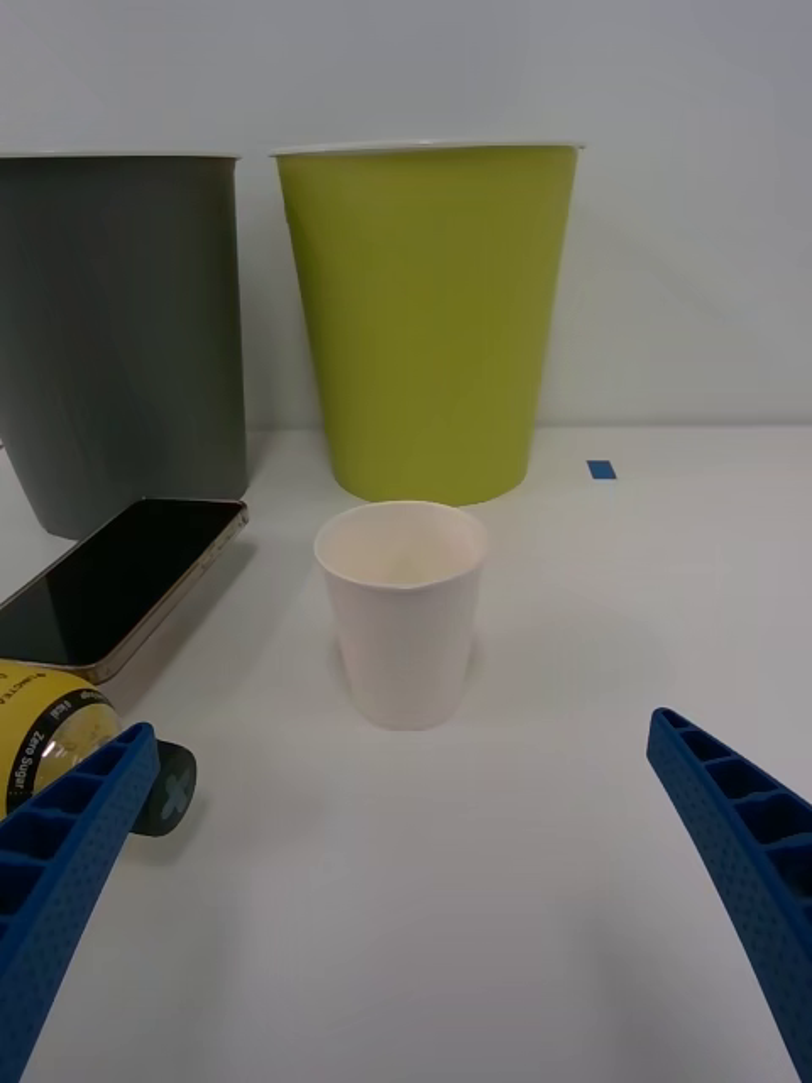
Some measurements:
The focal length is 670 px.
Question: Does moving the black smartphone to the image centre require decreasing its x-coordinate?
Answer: no

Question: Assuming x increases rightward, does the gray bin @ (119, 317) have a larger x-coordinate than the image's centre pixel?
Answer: no

